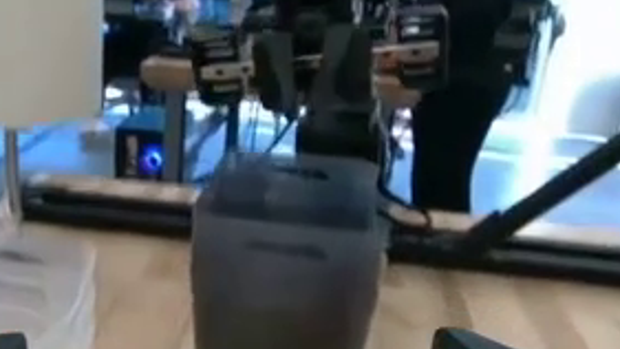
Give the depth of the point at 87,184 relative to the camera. 37 inches
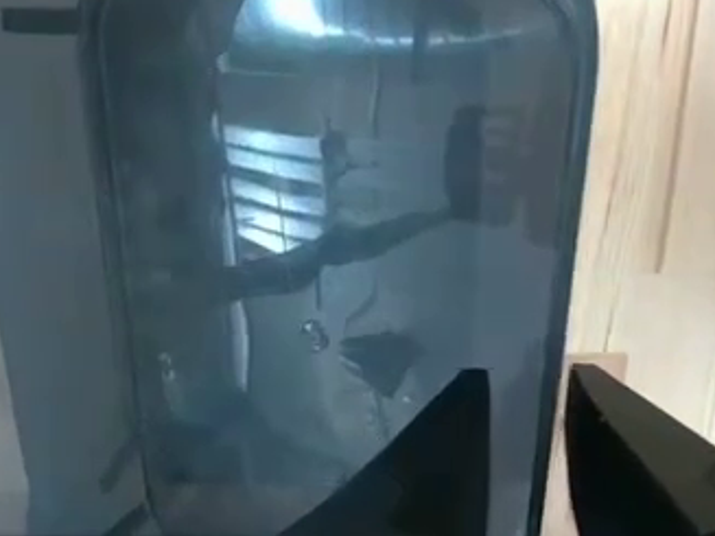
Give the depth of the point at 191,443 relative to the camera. 10 inches
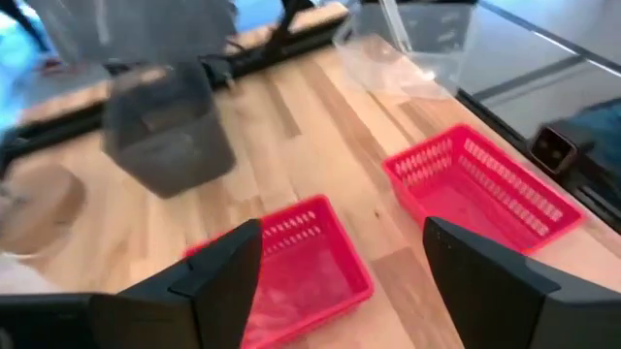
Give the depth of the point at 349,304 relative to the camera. 10 inches
